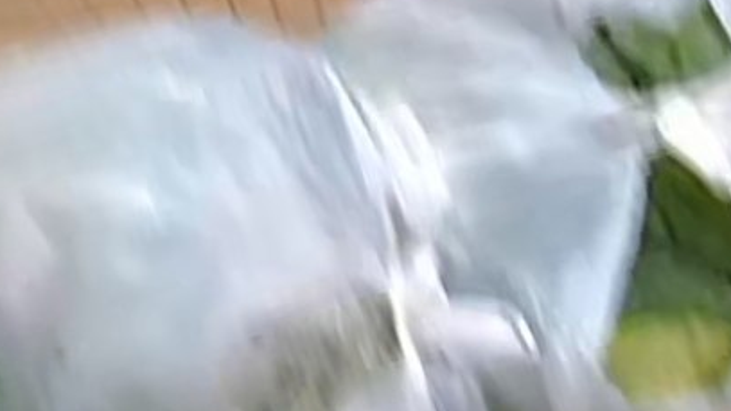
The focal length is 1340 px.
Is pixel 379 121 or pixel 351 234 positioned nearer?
pixel 351 234

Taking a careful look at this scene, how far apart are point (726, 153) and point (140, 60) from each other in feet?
1.05

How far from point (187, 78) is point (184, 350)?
14.9cm

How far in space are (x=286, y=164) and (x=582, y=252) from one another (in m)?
0.20

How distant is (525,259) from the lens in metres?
0.82

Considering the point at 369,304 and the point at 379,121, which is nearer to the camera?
the point at 369,304

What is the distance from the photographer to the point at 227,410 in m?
0.63

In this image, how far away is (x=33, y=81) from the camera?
679 mm

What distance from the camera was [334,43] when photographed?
91.9 cm

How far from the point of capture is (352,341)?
70.4cm

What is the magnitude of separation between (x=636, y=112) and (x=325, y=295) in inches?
9.11

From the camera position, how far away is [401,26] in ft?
2.94

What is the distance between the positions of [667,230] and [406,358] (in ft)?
0.68

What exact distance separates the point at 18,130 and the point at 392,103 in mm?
275

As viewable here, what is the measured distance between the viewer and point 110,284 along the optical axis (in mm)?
619

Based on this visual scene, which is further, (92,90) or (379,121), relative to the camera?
(379,121)

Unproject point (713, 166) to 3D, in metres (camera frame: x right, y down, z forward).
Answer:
(0.187, -0.021, 0.756)

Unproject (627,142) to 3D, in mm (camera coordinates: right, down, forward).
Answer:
(151, -36, 805)

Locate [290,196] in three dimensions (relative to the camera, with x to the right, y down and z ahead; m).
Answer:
(-0.039, -0.005, 0.693)

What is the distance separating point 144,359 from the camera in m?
0.61

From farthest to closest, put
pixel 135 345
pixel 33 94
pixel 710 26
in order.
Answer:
pixel 710 26 → pixel 33 94 → pixel 135 345

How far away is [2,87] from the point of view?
687 mm

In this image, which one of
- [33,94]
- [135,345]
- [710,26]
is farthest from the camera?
[710,26]
